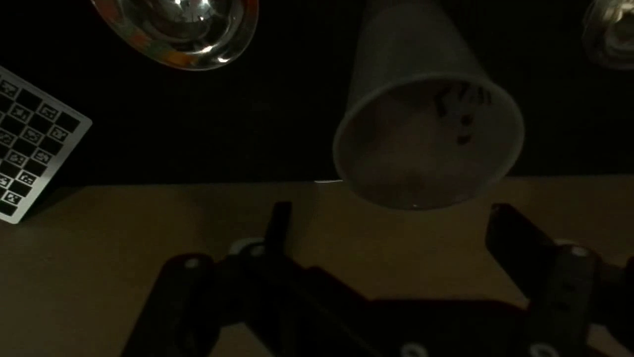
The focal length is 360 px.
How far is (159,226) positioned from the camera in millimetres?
454

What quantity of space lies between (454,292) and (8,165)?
534 millimetres

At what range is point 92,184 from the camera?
50.8 cm

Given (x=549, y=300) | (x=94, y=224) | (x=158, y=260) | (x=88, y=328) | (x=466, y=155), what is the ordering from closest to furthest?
(x=549, y=300) → (x=466, y=155) → (x=88, y=328) → (x=158, y=260) → (x=94, y=224)

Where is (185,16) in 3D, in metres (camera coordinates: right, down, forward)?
(-0.106, -0.129, 0.287)

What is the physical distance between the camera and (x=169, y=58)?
0.948 ft

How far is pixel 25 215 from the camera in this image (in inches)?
19.29

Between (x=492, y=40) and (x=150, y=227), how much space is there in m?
0.427

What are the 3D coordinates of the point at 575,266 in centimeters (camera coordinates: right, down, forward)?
(7.5, 2.5, 10.7)

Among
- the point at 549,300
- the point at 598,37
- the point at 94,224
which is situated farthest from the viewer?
the point at 94,224

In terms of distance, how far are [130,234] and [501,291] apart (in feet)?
1.398

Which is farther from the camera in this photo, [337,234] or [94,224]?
[94,224]

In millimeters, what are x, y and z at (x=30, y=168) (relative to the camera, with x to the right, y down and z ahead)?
(-356, -14, 447)

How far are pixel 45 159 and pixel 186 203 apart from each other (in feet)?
0.566

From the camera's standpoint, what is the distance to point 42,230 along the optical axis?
469mm

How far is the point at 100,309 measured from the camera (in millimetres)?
388

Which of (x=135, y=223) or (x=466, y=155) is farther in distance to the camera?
(x=135, y=223)

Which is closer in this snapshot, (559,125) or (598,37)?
(598,37)

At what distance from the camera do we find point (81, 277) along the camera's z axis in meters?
0.416

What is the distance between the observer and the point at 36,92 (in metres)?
0.396

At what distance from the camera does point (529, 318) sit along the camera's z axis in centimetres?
7.9

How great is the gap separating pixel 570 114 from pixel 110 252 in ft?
1.746

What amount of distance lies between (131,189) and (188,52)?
0.281 metres
